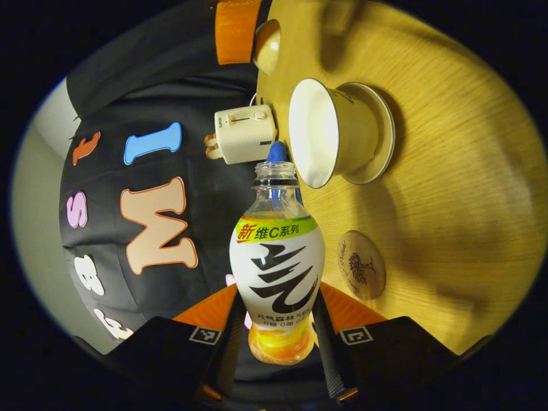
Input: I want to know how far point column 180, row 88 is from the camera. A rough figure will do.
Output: Approximately 0.57 m.
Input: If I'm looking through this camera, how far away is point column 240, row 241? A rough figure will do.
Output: 0.09 m from the camera.
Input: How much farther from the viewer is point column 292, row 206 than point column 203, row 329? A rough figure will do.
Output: 0.04 m more distance.
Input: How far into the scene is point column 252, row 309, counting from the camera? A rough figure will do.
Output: Around 0.10 m.
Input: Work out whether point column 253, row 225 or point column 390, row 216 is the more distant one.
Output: Point column 390, row 216 is deeper.
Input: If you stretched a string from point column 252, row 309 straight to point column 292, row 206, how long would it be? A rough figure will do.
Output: Just about 0.08 m.
